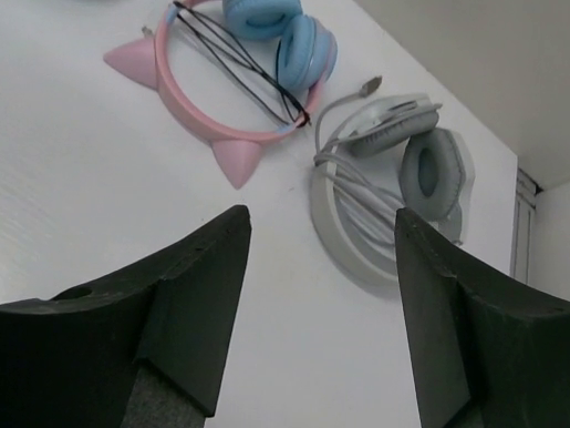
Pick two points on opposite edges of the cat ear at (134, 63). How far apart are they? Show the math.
Actual span ≈ 4.1 cm
Edge pixels: (110, 65), (155, 62)
Apparent span = √((155 - 110)² + (65 - 62)²) = 45 px
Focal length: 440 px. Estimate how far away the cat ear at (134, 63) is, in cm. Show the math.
Depth = focal length × actual span / apparent span = 440 × 4.1 / 45 = 40.1 cm
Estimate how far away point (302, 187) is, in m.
0.468
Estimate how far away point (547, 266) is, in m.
0.709
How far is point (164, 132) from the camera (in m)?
0.399
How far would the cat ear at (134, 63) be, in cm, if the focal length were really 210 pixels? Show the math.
Depth = focal length × actual span / apparent span = 210 × 4.1 / 45 = 19.1 cm
